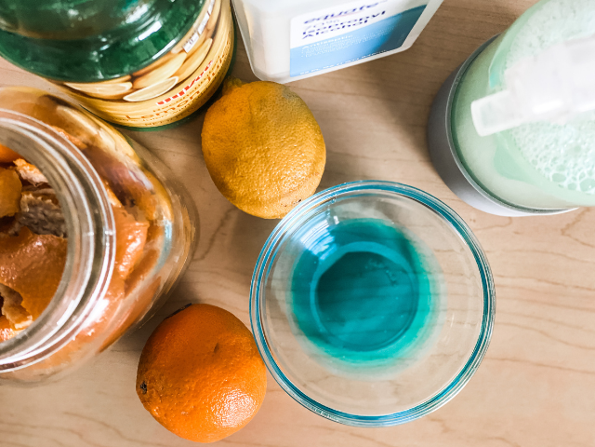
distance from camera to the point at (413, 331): 0.287 m
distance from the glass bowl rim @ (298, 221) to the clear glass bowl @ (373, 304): 0.057 m
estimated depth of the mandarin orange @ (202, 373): 0.244 m
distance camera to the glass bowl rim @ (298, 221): 0.280 m
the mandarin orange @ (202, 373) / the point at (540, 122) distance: 0.172 m
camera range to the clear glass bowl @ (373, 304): 0.285 m
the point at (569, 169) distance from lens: 0.216 m
